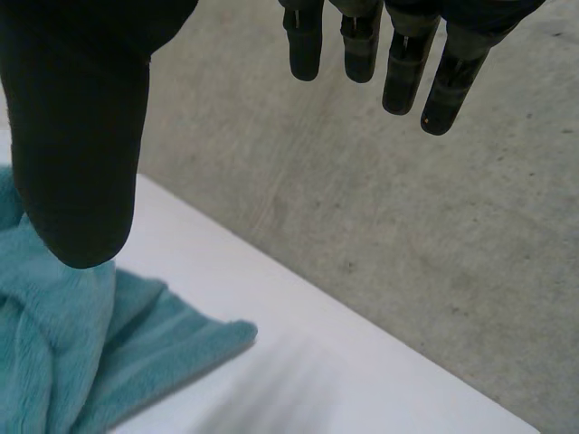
How far is the spot at pixel (567,198) from me, looking through this camera? Answer in inches. 21.5
Q: distance between the spot at pixel (328,167) and the spot at pixel (567,198)? Answer in inches. 15.3
Estimate the camera's range to the spot at pixel (318,123). Answer in inches. 27.1
What's the camera depth reading for the spot at pixel (440,48)? Answer in inches. 23.2
does the spot at pixel (192,105) sit further than 21 inches away from the lens yes
Find the distance between the spot at pixel (192,105) and the spot at pixel (346,382). Answer in inches. 25.0
camera to the spot at pixel (497,398) distance pls
Answer in inches. 24.3
